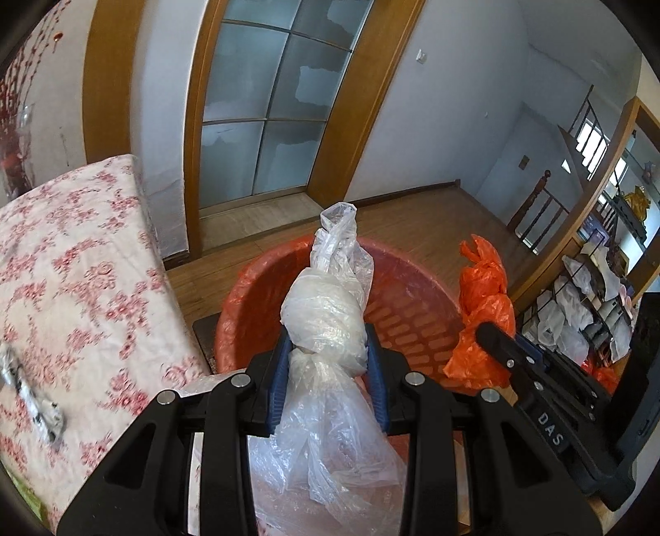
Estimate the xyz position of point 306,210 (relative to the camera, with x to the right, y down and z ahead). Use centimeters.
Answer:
(-15.2, -38.1, 167.4)

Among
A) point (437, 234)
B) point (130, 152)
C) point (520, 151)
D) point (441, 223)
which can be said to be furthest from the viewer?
point (520, 151)

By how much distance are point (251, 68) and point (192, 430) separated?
1.323m

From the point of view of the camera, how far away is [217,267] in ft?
3.773

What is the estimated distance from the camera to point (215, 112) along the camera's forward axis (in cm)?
94.7

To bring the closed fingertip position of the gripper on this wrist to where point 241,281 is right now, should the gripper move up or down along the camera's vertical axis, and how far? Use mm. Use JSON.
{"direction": "up", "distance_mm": 22}

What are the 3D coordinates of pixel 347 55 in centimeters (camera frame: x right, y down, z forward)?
(11.0, -126.2, 112.2)

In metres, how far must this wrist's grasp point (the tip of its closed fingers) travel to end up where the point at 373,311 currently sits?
0.252

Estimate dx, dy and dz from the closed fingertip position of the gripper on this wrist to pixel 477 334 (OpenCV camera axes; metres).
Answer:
(0.104, 0.011, 0.021)

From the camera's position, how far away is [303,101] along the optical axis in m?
1.225

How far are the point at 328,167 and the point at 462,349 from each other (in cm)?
159.9

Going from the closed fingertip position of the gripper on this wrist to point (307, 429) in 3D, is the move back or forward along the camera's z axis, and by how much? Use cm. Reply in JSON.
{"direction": "back", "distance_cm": 5.1}

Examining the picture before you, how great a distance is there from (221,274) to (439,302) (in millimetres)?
1054

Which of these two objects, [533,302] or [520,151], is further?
[520,151]

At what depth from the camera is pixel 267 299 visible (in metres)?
0.265

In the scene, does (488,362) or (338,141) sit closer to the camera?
(488,362)

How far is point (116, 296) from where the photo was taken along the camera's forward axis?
6.09 inches

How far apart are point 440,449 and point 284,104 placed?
4.871ft

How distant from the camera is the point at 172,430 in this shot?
0.051m

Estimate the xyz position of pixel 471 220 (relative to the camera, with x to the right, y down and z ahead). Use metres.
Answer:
(1.716, -0.570, 2.684)

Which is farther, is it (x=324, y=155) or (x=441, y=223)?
(x=441, y=223)

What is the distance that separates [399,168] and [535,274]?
135.4 cm

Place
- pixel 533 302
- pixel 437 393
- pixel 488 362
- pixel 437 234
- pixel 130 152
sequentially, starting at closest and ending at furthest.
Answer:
pixel 437 393, pixel 488 362, pixel 130 152, pixel 533 302, pixel 437 234

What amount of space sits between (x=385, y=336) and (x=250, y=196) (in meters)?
1.384

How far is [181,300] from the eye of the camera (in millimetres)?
968

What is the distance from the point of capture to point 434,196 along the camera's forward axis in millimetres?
2741

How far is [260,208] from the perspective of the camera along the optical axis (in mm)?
1541
